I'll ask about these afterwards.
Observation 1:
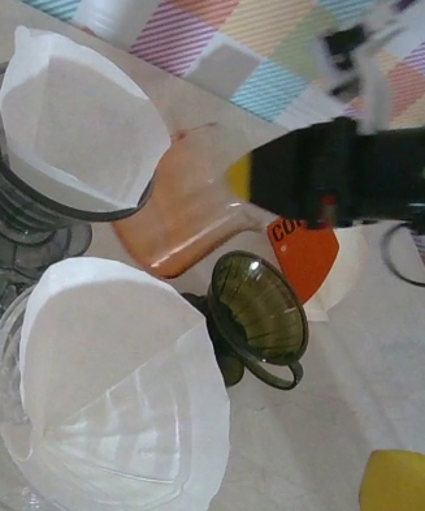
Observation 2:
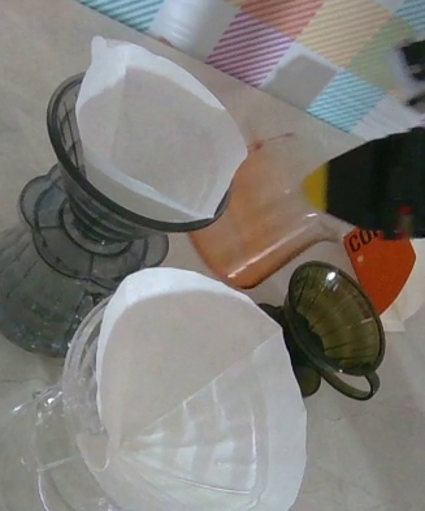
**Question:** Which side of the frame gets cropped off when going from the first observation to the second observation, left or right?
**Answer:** right

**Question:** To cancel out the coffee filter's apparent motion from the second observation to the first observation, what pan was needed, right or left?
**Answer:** left

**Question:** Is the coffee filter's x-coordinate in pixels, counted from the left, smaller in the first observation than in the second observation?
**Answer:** yes

